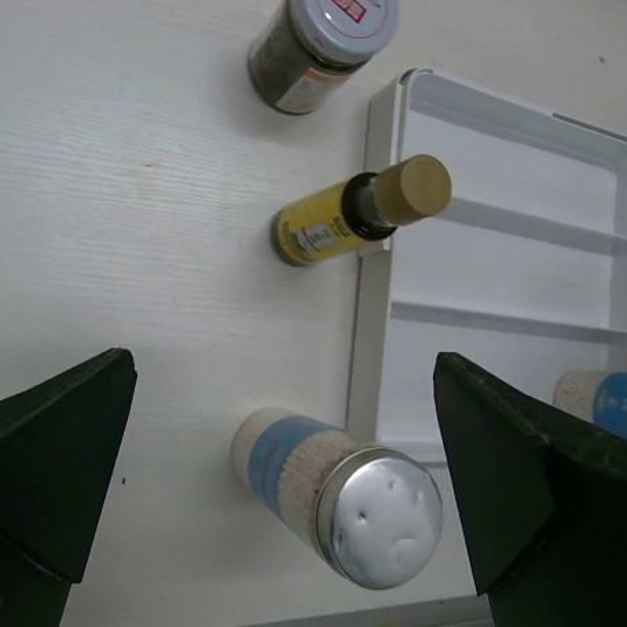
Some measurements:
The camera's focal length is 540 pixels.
### Report the distance the tray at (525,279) lies ahead of the fingertips along the gripper's heading. [centimetres] Leave out the unit.
22.1

### Which way should I jog the tool to line it up with the tray, left or right?
right

### Am I, at my fingertips, closer than 54 centimeters to the grey-lidded jar at (336,15)?
yes

